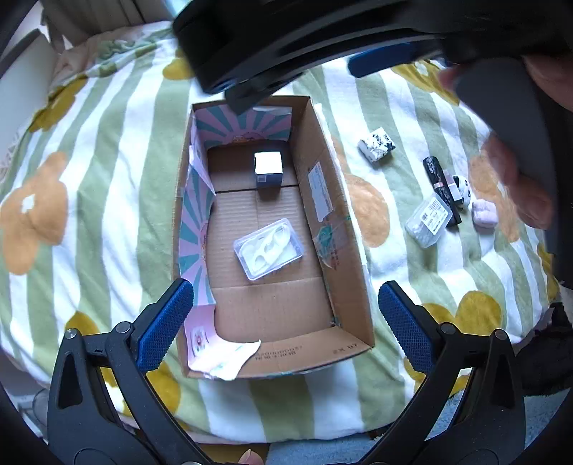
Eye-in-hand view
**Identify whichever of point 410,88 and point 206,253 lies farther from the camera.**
point 410,88

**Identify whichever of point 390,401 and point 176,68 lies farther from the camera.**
point 176,68

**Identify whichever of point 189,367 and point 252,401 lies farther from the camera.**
point 252,401

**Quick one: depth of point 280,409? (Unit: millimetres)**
224

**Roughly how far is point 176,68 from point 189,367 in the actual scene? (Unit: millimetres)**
555

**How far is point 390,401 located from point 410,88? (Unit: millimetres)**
674

